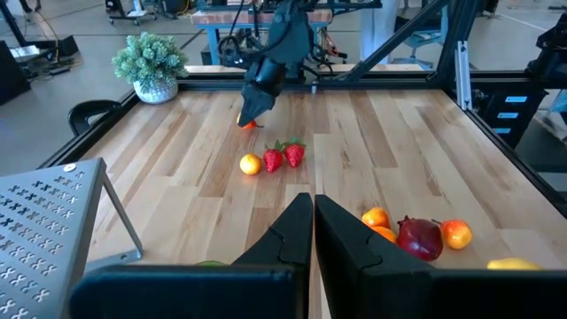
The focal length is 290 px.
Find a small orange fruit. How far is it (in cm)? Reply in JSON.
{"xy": [375, 217], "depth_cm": 34.1}
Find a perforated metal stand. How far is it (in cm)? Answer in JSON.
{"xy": [50, 196], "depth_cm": 22.2}
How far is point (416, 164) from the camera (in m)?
0.46
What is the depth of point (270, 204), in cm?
39.9
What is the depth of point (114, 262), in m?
0.33
